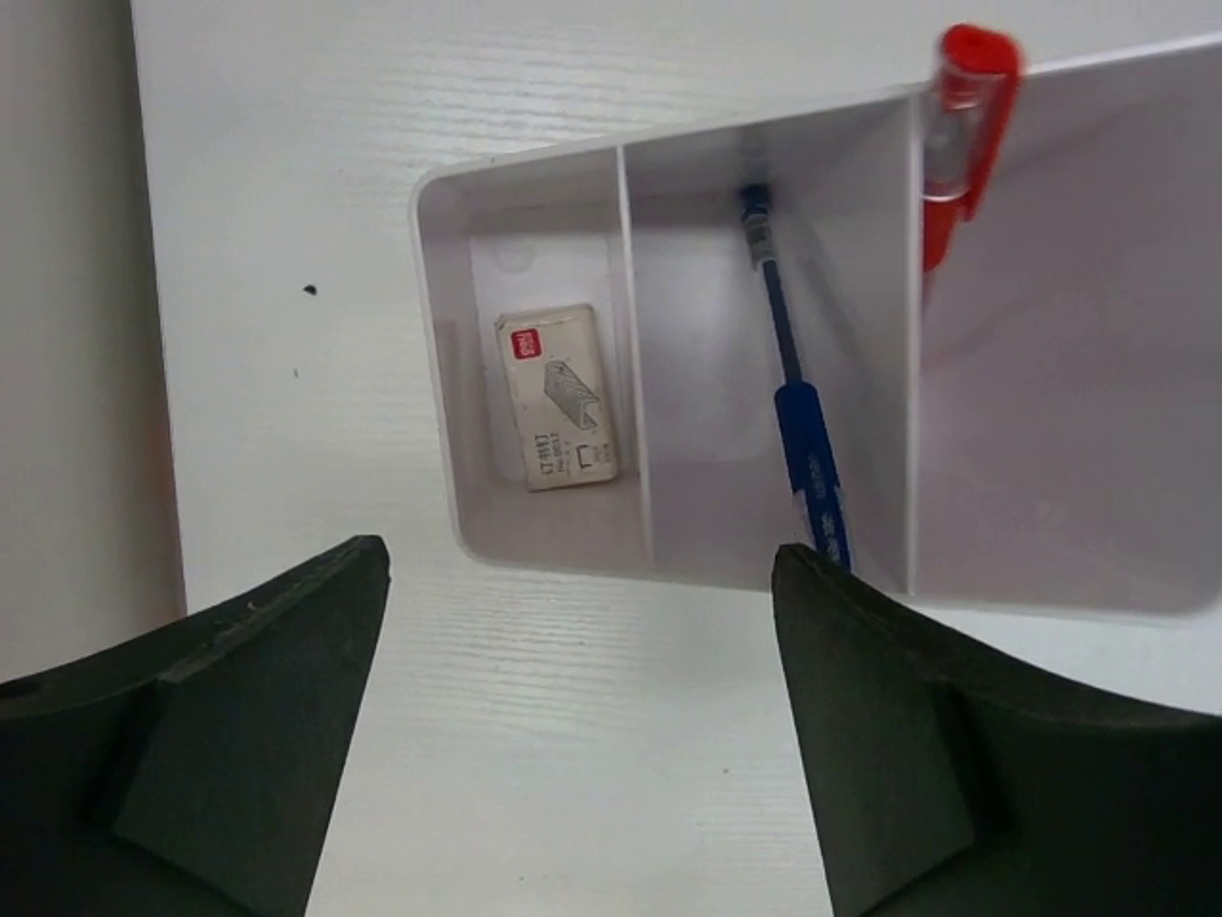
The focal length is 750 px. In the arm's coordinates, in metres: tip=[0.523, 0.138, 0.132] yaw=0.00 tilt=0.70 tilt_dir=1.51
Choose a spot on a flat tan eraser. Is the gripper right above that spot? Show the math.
Flat tan eraser: at (558, 400)
Spot straight below the gripper: (572, 472)
Offset right in the image ~ -0.005 m
Offset up in the image ~ 0.023 m
Image right, in the arm's axes = (cos(yaw), sin(yaw)) = (cos(0.00), sin(0.00)) = (1.000, 0.000)
Image up, in the arm's axes = (-sin(yaw), cos(yaw)) = (0.000, 1.000)
Move = offset right * image right + offset up * image up = -0.005 * (1.000, 0.000) + 0.023 * (0.000, 1.000) = (-0.005, 0.023) m
Target = tip + move = (0.523, 0.138) + (-0.005, 0.023) = (0.518, 0.161) m
Length of the move = sqrt((-0.005)**2 + 0.023**2) = 0.024 m
Lined up (within 0.02 m)? 0.024 >= 0.02, so no
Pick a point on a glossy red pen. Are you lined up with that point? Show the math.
Glossy red pen: at (959, 115)
Spot straight below the gripper: (572, 472)
Offset right in the image ~ 0.061 m
Offset up in the image ~ 0.079 m
Image right, in the arm's axes = (cos(yaw), sin(yaw)) = (cos(0.00), sin(0.00)) = (1.000, 0.000)
Image up, in the arm's axes = (-sin(yaw), cos(yaw)) = (0.000, 1.000)
Move = offset right * image right + offset up * image up = 0.061 * (1.000, 0.000) + 0.079 * (0.000, 1.000) = (0.061, 0.079) m
Target = tip + move = (0.523, 0.138) + (0.061, 0.079) = (0.584, 0.217) m
Length of the move = sqrt(0.061**2 + 0.079**2) = 0.100 m
Lined up (within 0.02 m)? 0.100 >= 0.02, so no
